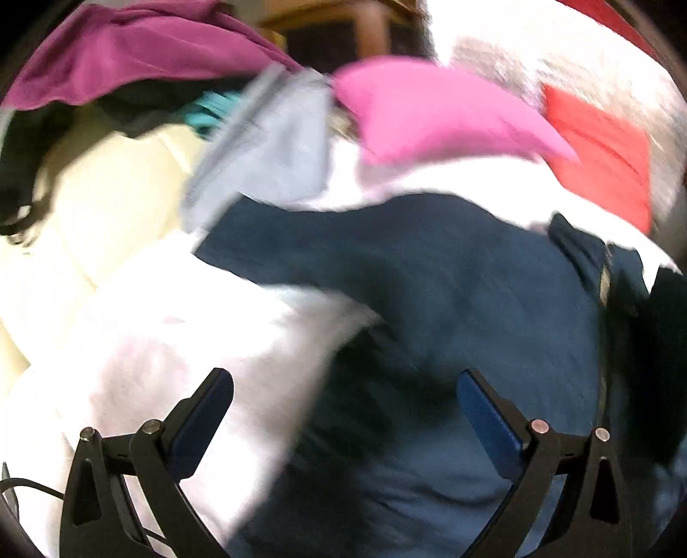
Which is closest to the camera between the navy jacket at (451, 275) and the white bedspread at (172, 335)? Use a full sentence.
For the navy jacket at (451, 275) versus the white bedspread at (172, 335), closer to the camera is the navy jacket.

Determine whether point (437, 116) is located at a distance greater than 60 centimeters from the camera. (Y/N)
N

